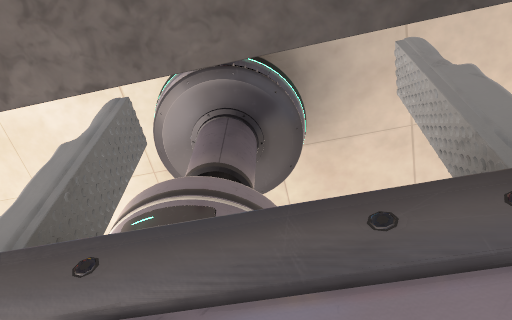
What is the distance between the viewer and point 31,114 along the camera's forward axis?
145.4cm

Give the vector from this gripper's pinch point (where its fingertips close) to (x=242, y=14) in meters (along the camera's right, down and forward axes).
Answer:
(-0.020, -0.164, 0.386)

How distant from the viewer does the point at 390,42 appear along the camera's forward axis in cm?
129.4

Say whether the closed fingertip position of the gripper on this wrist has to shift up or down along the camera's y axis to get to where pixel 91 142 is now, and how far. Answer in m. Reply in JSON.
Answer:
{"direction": "down", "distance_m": 0.021}

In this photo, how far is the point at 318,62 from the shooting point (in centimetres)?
133.2

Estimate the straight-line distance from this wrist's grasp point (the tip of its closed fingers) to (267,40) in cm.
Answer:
42.4

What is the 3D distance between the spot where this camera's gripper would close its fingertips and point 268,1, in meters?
0.416

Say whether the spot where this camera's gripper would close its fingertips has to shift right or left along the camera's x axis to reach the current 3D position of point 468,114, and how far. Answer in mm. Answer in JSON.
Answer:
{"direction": "right", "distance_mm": 52}

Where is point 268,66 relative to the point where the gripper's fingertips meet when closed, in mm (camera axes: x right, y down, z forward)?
(32, -232, 1022)

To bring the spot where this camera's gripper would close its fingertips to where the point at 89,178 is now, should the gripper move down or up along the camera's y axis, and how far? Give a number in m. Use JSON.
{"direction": "down", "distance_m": 0.033}

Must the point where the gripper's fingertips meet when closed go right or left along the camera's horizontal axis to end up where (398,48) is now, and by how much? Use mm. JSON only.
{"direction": "right", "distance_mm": 51}

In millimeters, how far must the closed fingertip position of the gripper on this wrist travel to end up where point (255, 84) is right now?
923

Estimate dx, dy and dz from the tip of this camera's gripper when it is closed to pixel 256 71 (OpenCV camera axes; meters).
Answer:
(-0.001, -0.199, 0.926)

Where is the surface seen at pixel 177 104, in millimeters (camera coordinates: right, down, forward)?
(-203, -144, 1125)

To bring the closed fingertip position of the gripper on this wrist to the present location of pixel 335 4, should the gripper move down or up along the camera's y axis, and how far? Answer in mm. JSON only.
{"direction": "up", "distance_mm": 173}

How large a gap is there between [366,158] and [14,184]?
1278 mm

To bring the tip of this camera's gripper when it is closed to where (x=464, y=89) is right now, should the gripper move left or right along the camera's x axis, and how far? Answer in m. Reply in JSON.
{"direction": "right", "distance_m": 0.055}

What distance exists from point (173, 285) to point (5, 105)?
0.691m

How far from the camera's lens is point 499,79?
134.0cm

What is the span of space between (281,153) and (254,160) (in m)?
0.158
